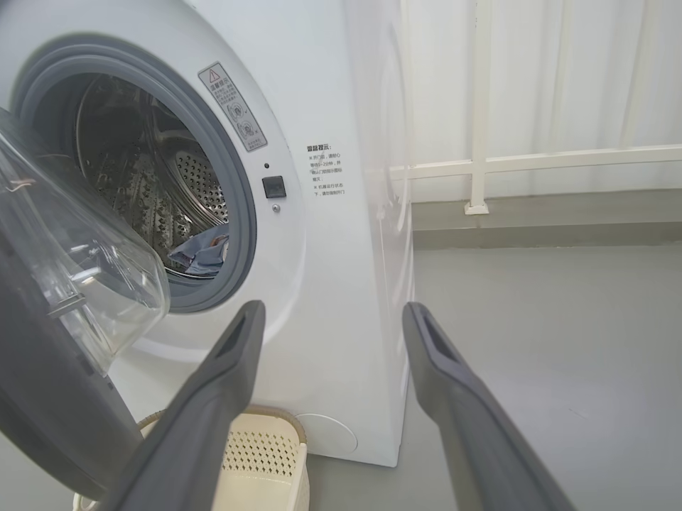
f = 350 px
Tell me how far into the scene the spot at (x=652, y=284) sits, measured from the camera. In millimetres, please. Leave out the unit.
817

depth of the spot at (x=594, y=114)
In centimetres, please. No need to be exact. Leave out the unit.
95

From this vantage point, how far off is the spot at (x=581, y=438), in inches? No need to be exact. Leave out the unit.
21

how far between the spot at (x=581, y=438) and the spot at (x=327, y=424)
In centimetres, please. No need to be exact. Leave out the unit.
39

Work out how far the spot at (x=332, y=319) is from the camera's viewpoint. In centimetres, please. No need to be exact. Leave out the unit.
39

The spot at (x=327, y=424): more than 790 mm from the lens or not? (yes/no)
no

